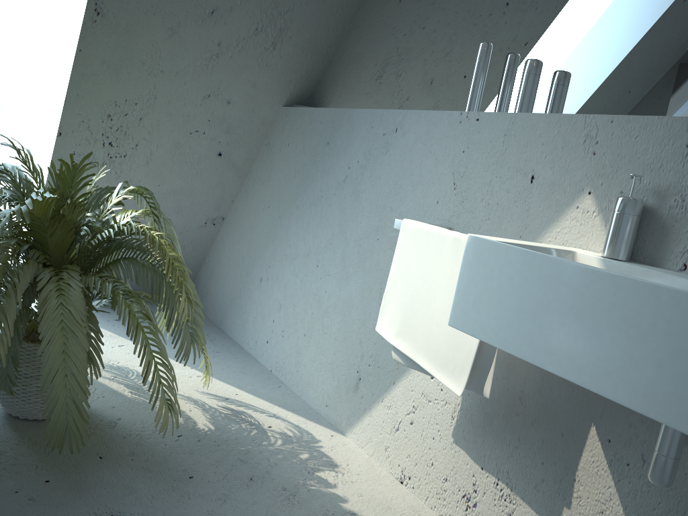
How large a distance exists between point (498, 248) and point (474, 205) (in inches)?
24.8

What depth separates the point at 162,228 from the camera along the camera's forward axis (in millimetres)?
2283

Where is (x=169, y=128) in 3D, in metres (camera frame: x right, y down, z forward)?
(-0.81, -0.60, 2.78)

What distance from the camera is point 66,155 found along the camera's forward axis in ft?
8.91

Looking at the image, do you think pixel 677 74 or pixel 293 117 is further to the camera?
pixel 293 117

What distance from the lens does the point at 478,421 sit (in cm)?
172

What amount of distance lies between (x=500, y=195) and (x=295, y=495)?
108 centimetres

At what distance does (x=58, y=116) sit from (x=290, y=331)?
4.55 feet

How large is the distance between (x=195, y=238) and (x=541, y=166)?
2.28 metres

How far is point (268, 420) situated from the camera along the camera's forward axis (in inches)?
89.3

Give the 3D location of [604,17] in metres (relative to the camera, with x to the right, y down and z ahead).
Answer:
(0.71, -0.65, 1.62)

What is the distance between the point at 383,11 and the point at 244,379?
1.68 meters

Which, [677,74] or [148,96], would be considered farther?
[148,96]

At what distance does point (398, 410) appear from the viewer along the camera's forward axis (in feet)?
6.61

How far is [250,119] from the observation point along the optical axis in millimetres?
2899

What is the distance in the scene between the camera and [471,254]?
49.2 inches

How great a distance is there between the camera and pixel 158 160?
2903 mm

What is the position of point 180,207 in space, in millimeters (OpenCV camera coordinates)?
(-877, -268, 3193)

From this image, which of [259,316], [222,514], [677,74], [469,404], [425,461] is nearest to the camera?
[677,74]

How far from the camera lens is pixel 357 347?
224cm

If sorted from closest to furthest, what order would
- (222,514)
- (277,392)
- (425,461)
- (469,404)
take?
1. (222,514)
2. (469,404)
3. (425,461)
4. (277,392)

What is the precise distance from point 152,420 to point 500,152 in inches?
58.0

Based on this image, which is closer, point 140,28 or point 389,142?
point 389,142
